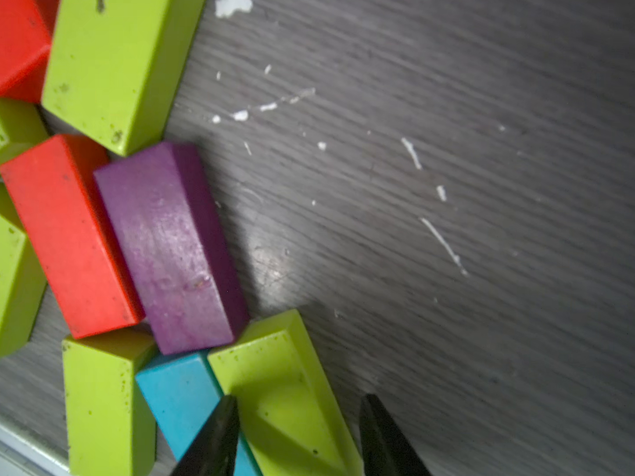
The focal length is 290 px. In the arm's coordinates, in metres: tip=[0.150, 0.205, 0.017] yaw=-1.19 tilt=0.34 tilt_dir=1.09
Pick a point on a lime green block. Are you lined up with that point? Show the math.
Lime green block: at (287, 384)
Going straight down, the gripper lands at: (306, 408)
Error right in the image ≈ -0.005 m
Error up in the image ≈ 0.009 m
Image right, in the arm's axes = (cos(yaw), sin(yaw)) = (cos(-1.19), sin(-1.19)) = (0.372, -0.928)
Image up, in the arm's axes = (-sin(yaw), cos(yaw)) = (0.928, 0.372)
Move = error right × image right + error up × image up = -0.005 × (0.372, -0.928) + 0.009 × (0.928, 0.372) = (0.006, 0.008) m
New position = tip + move = (0.150, 0.205) + (0.006, 0.008) = (0.156, 0.213) m
Length of the move = √(0.006² + 0.008²) = 0.010 m
Lined up (within 0.02 m)? 0.010 < 0.02, so yes
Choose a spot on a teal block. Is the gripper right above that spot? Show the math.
Teal block: at (176, 384)
Going straight down, the gripper lands at: (306, 408)
Error right in the image ≈ -0.044 m
Error up in the image ≈ 0.003 m
Image right, in the arm's axes = (cos(yaw), sin(yaw)) = (cos(-1.19), sin(-1.19)) = (0.372, -0.928)
Image up, in the arm's axes = (-sin(yaw), cos(yaw)) = (0.928, 0.372)
Move = error right × image right + error up × image up = -0.044 × (0.372, -0.928) + 0.003 × (0.928, 0.372) = (-0.014, 0.042) m
New position = tip + move = (0.150, 0.205) + (-0.014, 0.042) = (0.136, 0.247) m
Length of the move = √((-0.014)² + 0.042²) = 0.044 m
Lined up (within 0.02 m)? 0.044 ≥ 0.02, so no
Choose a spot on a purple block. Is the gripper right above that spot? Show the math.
Purple block: at (173, 248)
Going straight down, the gripper lands at: (306, 408)
Error right in the image ≈ -0.040 m
Error up in the image ≈ 0.048 m
Image right, in the arm's axes = (cos(yaw), sin(yaw)) = (cos(-1.19), sin(-1.19)) = (0.372, -0.928)
Image up, in the arm's axes = (-sin(yaw), cos(yaw)) = (0.928, 0.372)
Move = error right × image right + error up × image up = -0.040 × (0.372, -0.928) + 0.048 × (0.928, 0.372) = (0.030, 0.055) m
New position = tip + move = (0.150, 0.205) + (0.030, 0.055) = (0.180, 0.260) m
Length of the move = √(0.030² + 0.055²) = 0.063 m
Lined up (within 0.02 m)? 0.063 ≥ 0.02, so no
